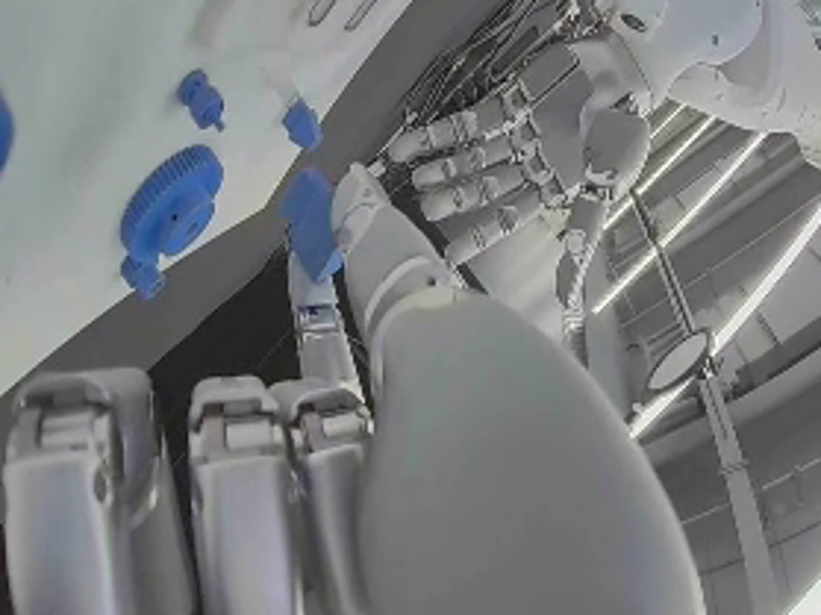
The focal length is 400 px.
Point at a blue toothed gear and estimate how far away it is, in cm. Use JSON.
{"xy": [172, 204], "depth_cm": 16.6}
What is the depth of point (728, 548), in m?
2.158
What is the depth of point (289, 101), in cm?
22.0
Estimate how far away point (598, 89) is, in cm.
23.8
